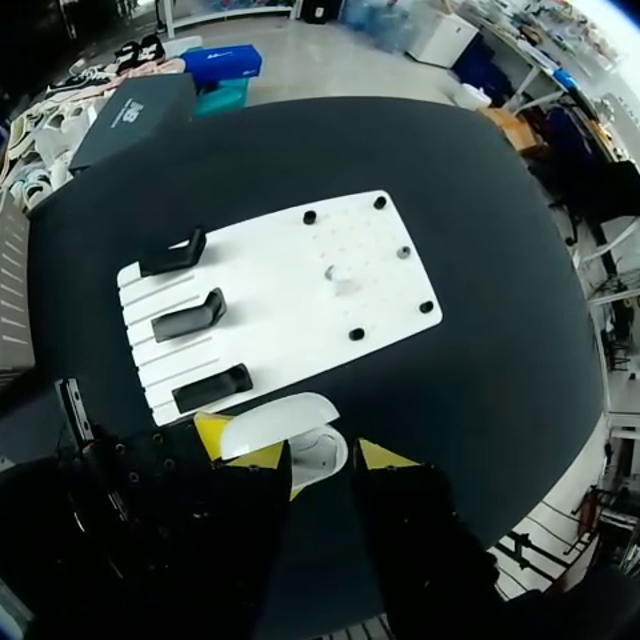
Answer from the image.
Please work out how wide the white lid is. A rough figure will do. Write numbers in words.
=> Fifteen millimetres.
the white lid vs the hole-dotted board, which is further away
=> The hole-dotted board.
Distance of the white lid located at (283, 419) relative to the hole-dotted board located at (300, 283)? A rough figure will do. Write numbers in words.
=> One hundred seventy-three millimetres.
